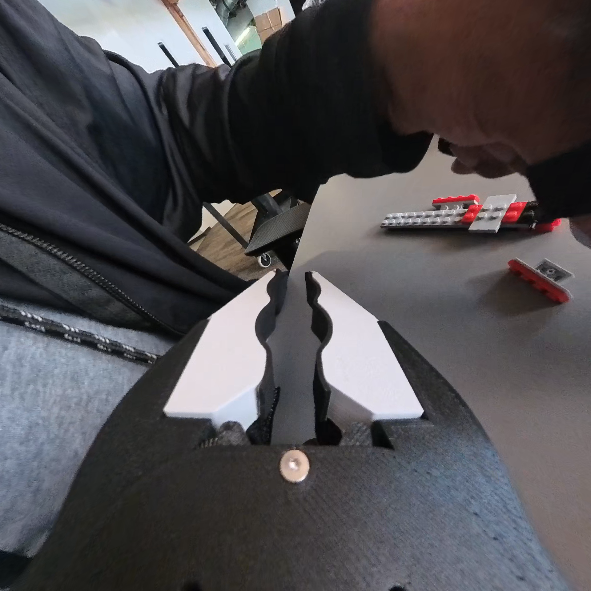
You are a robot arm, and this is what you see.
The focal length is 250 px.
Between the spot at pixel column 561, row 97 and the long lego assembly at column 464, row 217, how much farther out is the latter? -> 5 in
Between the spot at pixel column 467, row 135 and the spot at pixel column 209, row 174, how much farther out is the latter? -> 7 in
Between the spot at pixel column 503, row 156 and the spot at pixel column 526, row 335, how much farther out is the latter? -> 1 in
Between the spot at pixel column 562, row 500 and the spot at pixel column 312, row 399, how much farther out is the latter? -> 3 in
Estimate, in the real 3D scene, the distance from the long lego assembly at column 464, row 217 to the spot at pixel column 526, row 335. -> 4 in
